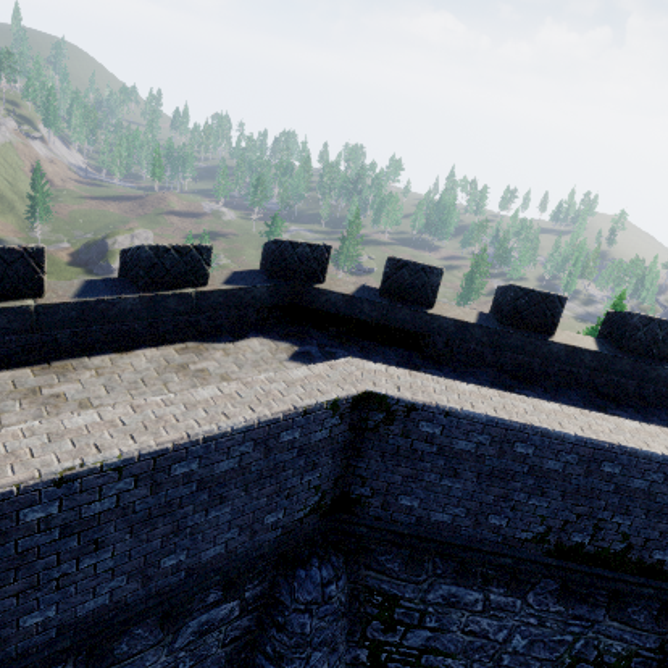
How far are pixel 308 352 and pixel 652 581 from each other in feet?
25.4

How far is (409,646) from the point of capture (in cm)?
1120

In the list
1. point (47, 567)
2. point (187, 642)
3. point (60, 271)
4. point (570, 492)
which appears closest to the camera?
point (47, 567)

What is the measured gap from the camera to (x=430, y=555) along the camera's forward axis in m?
9.75

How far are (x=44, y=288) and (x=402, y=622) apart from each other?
921 cm

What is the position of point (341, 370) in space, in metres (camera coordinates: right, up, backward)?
(0.17, -0.58, -8.78)

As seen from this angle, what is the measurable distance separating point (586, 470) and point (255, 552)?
5446 millimetres

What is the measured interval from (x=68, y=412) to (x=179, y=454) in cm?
269

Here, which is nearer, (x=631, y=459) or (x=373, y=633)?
(x=631, y=459)

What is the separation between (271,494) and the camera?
8.12 meters

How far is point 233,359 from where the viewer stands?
10.6m

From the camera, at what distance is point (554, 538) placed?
9.05m

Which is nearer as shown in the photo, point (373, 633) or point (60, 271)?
point (373, 633)

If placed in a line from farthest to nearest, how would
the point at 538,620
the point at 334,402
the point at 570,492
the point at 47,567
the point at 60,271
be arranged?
the point at 60,271 > the point at 538,620 > the point at 570,492 > the point at 334,402 > the point at 47,567

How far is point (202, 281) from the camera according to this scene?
10.8 m

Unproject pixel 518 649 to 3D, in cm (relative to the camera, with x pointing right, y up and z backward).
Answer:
(383, -638, -1087)

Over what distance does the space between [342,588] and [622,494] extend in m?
5.28

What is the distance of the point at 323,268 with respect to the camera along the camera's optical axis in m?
12.2

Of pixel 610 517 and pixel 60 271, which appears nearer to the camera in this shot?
pixel 610 517

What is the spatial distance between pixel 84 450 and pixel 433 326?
25.8 ft

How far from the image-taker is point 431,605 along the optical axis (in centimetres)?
1070

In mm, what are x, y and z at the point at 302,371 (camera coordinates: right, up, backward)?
(-458, -580, -8519)

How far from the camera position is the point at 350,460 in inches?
353
